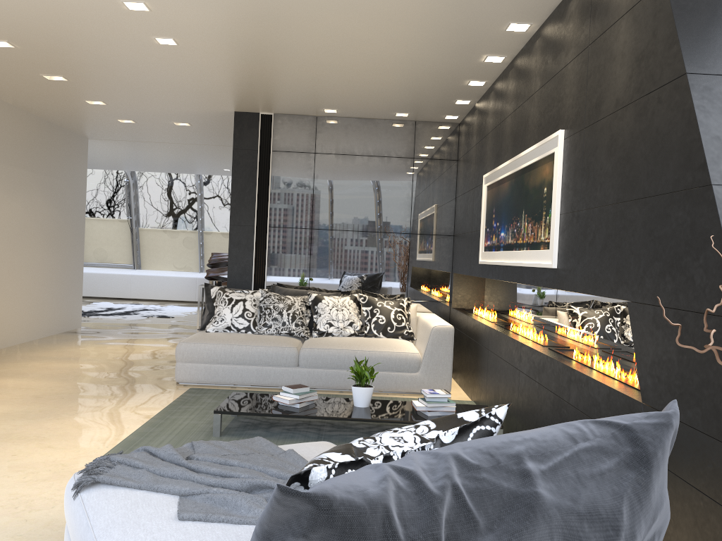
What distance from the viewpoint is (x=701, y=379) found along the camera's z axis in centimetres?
211

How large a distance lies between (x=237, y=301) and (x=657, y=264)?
185 inches

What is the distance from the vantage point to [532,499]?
111 cm

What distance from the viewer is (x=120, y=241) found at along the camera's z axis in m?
15.1

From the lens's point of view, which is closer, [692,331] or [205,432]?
[692,331]

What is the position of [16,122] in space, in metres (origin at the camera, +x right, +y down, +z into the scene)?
(-4.15, -1.78, 7.52)

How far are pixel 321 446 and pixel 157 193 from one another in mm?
13107

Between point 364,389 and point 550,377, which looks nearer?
point 550,377

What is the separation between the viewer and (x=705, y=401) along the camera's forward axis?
209 cm

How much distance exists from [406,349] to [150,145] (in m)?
6.08

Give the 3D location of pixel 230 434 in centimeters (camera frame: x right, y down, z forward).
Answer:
(-91, 115, 437)

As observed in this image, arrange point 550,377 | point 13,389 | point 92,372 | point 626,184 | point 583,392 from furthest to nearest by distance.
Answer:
point 92,372, point 13,389, point 550,377, point 583,392, point 626,184

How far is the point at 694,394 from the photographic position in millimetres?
2156

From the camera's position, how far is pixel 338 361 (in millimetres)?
5887

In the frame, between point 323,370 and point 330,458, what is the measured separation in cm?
467

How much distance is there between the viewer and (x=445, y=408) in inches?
175

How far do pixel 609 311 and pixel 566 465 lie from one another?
2.78 metres

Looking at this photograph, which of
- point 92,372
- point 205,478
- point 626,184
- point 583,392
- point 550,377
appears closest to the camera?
point 205,478

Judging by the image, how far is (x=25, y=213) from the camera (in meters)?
7.82

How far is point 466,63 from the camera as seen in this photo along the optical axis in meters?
5.05

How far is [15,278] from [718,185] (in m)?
7.80

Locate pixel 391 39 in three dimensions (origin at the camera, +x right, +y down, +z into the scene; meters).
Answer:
(0.22, -1.70, 4.58)
